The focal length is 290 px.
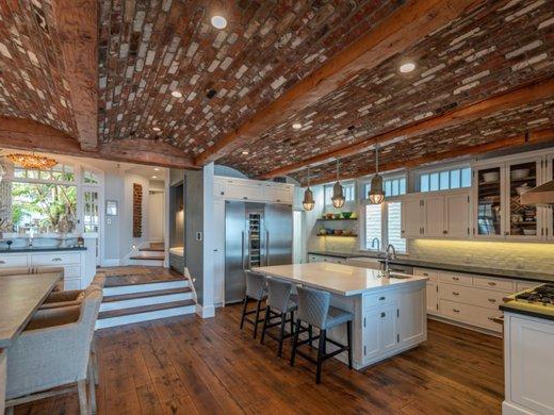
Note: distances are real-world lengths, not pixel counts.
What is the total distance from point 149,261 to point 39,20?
6.19 meters

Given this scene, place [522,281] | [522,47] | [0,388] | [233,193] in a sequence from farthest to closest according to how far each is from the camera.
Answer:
[233,193] → [522,281] → [522,47] → [0,388]

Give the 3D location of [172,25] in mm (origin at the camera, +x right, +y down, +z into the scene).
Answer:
(-639, -1107, 1738)

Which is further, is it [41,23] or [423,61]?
[423,61]

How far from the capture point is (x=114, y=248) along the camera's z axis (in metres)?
7.27

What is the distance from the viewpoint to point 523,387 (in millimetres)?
2201

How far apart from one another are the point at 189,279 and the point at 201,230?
1.10m

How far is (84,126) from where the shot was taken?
2.74 metres

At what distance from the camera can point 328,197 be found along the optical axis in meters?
7.29

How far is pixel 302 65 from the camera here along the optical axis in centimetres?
217

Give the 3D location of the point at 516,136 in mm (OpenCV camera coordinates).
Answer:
(3026, -900, 3895)

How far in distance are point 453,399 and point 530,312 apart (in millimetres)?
1000

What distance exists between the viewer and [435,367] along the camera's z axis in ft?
10.1

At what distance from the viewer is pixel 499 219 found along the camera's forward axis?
4.28 m

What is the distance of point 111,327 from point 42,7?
13.2 ft

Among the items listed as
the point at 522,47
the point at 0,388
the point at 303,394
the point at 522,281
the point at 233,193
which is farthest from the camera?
the point at 233,193

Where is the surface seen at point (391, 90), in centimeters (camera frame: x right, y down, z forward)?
(105, -107, 276)

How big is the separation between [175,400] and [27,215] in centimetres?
649

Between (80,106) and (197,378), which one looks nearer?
(80,106)

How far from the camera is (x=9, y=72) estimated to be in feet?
7.29

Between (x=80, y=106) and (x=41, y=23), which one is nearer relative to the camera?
(x=41, y=23)

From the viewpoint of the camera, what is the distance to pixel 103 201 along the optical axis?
7.15 meters

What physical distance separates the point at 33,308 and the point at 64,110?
1.95m
